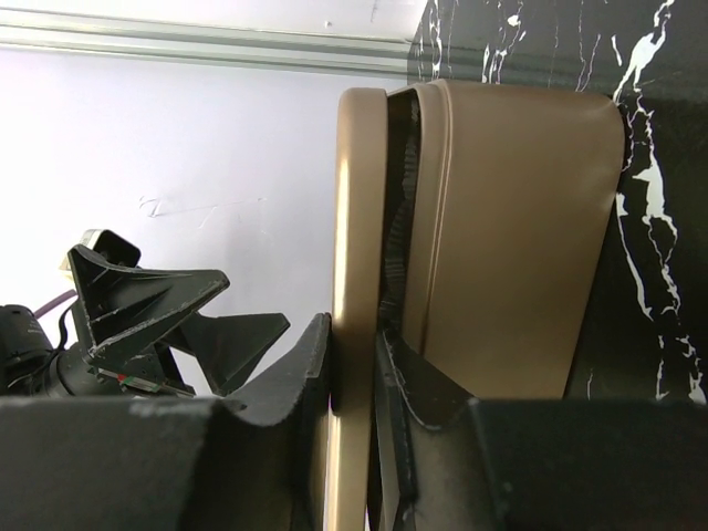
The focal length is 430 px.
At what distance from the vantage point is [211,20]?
1.533ft

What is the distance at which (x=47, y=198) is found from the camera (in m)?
0.474

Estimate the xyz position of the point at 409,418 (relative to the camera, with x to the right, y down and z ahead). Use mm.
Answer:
(9, 26, 76)

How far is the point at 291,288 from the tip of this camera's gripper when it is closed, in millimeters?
353

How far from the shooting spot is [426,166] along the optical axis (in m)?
0.123

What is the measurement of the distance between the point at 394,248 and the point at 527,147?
0.048 m

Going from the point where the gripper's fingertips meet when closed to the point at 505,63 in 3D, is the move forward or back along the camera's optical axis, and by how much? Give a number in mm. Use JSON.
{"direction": "forward", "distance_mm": 61}

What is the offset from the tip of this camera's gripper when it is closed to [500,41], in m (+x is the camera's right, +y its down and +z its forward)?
(0.074, -0.135, 0.068)

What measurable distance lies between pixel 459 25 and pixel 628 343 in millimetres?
248

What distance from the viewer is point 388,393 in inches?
3.69

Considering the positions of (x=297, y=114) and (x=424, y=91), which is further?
(x=297, y=114)

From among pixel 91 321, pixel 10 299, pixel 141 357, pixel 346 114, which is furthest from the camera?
pixel 10 299

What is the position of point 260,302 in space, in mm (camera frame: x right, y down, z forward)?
(-111, 37, 491)

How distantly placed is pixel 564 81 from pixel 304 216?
1.206 ft

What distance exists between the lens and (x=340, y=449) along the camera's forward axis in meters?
0.131

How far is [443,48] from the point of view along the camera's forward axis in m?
0.325

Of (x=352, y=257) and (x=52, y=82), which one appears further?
(x=52, y=82)

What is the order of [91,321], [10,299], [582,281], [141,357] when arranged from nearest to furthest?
[582,281] < [91,321] < [141,357] < [10,299]

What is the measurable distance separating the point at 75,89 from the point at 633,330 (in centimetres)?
57.9

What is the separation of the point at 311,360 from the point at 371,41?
18.95 inches

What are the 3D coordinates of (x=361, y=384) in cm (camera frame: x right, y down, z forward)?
(0.1, 3.3, 12.5)

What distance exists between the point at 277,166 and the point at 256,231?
0.259ft

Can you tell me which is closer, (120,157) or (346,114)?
(346,114)

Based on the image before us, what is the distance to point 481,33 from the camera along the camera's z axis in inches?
9.57

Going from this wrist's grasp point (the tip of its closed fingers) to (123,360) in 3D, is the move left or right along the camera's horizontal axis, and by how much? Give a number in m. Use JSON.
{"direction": "left", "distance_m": 0.134}

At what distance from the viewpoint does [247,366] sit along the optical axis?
321 mm

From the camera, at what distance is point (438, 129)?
0.399 feet
